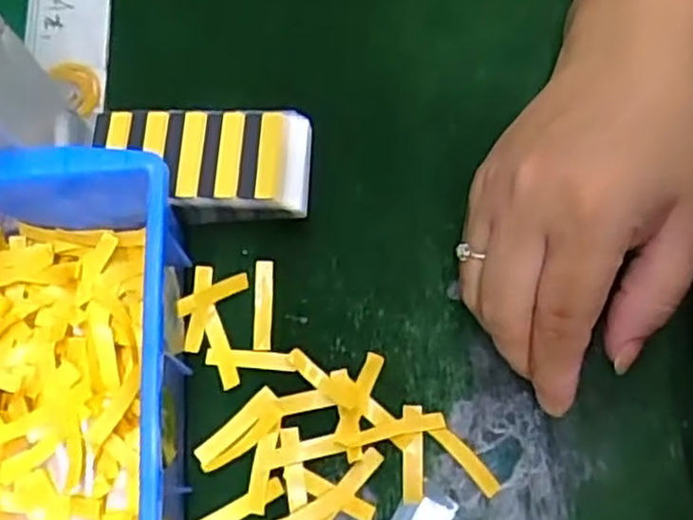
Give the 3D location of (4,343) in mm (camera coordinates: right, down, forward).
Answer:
(-135, 33, 289)

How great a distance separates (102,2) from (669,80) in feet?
0.90

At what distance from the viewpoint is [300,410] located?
29.9 cm

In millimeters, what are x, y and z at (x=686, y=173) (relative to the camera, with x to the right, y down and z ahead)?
(109, -28, 235)

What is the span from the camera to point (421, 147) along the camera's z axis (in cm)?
34.2

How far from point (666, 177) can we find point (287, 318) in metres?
0.16

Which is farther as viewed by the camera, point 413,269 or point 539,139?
point 413,269

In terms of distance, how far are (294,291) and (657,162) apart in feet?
0.51

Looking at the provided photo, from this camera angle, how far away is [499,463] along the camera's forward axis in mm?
289

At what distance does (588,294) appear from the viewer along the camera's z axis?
230 mm

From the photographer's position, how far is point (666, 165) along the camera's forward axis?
0.762 feet

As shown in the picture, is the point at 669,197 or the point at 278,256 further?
the point at 278,256

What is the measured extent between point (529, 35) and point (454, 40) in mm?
35

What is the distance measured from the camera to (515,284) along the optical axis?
0.24 meters

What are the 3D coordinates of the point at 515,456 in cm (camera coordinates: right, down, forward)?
(6.7, 7.8, 29.0)

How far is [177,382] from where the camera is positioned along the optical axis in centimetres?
30.2

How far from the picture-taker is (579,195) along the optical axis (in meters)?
0.23

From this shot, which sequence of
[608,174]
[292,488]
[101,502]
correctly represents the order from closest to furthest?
1. [608,174]
2. [101,502]
3. [292,488]

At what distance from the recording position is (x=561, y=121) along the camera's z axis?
0.24 metres

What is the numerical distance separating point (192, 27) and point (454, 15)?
0.601ft

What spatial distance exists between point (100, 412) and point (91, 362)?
0.064 ft

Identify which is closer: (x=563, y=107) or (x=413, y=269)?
(x=563, y=107)

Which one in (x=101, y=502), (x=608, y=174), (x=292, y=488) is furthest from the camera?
(x=292, y=488)
